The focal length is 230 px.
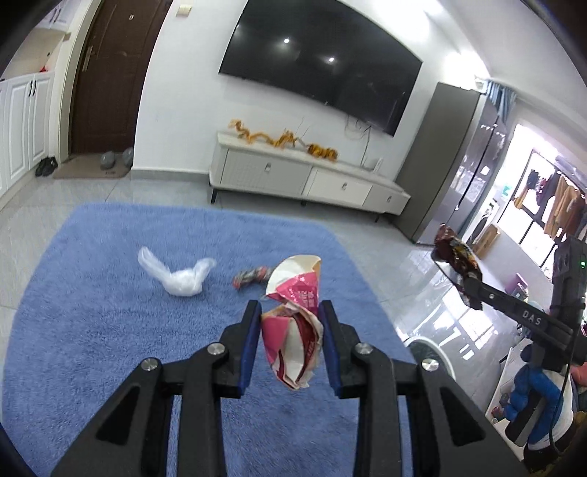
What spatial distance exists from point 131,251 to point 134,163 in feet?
4.739

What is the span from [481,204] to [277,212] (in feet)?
8.284

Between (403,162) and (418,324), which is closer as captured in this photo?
(418,324)

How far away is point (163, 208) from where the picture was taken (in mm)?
389

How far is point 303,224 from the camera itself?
1.700 ft

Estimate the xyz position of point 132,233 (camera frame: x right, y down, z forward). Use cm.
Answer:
(-26.5, -2.4, 31.3)

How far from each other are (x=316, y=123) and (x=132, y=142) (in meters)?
1.651

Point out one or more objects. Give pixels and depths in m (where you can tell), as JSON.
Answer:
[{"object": "brown door", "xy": [106, 77]}, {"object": "grey fridge", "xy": [451, 164], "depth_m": 1.573}, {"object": "clear crumpled plastic bag", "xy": [179, 279]}, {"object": "white TV cabinet", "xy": [308, 175], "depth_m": 1.513}, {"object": "blue rug", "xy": [110, 330], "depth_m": 0.184}, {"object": "wall TV", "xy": [323, 62], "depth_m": 1.163}]

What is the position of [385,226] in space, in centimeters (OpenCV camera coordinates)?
(96.5, -21.7, 213.8)

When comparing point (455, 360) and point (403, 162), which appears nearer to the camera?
point (455, 360)

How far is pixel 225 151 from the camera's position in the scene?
1.193m

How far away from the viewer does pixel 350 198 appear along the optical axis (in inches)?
70.10

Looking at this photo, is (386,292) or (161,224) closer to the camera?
(161,224)

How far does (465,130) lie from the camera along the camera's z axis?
1375 mm

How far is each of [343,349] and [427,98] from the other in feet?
8.603

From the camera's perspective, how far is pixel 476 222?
7.262 feet

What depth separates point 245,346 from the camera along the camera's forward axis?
3.20 inches

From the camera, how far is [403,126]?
1.788m
